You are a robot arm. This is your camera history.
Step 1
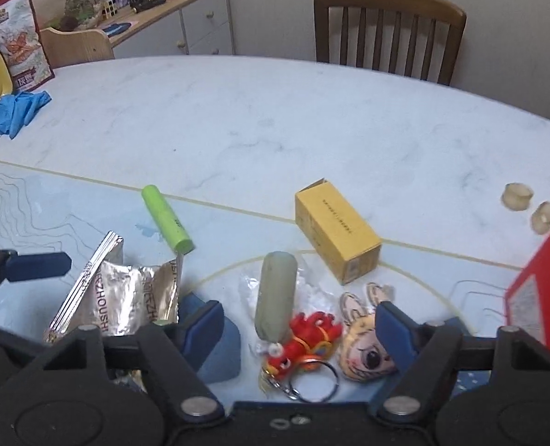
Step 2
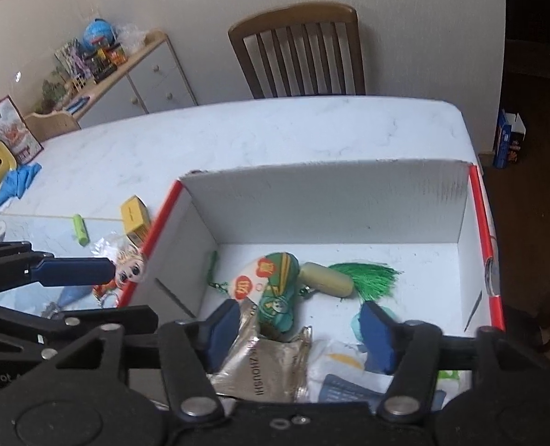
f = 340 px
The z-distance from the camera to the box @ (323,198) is 32 cm.
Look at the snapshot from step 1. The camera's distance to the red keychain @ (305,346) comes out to 19 cm.
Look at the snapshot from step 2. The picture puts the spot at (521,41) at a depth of 186 cm.
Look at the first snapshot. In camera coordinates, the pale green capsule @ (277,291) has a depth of 19 cm.
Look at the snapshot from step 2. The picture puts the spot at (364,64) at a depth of 115 cm.
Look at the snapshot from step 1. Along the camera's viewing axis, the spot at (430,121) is 36 cm out.
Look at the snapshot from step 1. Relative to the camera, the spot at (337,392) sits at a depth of 19 cm.
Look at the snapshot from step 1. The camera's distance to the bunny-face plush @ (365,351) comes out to 18 cm.
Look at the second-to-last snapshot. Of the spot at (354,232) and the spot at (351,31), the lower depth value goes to the spot at (354,232).
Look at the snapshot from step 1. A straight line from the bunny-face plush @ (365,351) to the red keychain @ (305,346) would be 3 cm long.
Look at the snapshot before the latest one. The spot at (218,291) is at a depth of 24 cm.
